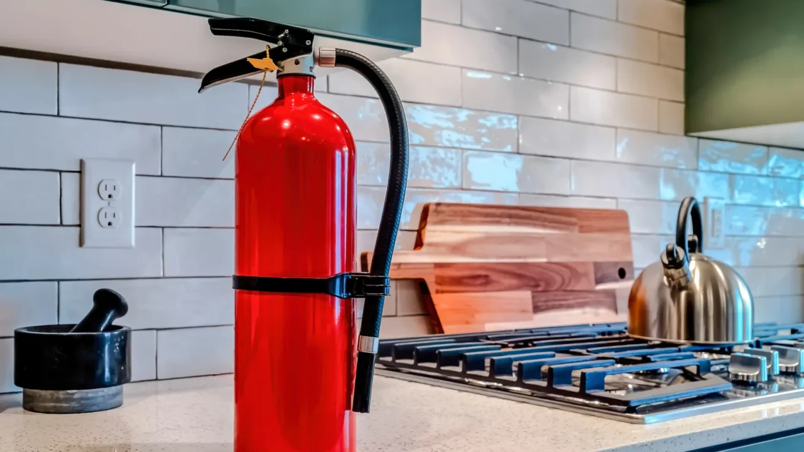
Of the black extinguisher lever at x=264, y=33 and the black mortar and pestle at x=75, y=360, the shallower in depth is the black extinguisher lever.
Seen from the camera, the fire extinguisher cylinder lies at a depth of 1.10 m.
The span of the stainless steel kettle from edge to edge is 0.20 m.
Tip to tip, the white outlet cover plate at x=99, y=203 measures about 0.12 m.
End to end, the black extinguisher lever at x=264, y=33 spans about 0.11 m.
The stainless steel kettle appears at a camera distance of 1.72 m.
